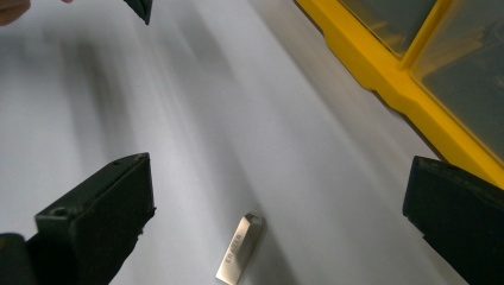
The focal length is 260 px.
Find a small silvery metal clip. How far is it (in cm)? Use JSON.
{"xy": [247, 234], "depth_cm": 14.2}
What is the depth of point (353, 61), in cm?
18.0
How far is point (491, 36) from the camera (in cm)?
10.9
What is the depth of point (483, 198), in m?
0.063
